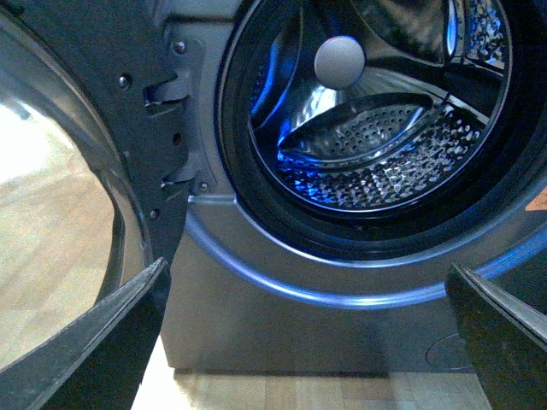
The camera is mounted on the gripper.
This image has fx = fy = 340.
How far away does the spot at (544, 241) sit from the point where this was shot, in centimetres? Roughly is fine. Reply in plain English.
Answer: In this image, the depth of the spot at (544, 241) is roughly 44 cm.
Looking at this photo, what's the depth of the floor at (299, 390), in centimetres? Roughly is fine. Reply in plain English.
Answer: The floor at (299, 390) has a depth from the camera of 61 cm.
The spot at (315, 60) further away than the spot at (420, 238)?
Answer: Yes.
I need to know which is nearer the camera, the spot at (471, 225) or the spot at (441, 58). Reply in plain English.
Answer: For the spot at (471, 225) versus the spot at (441, 58), closer to the camera is the spot at (471, 225).
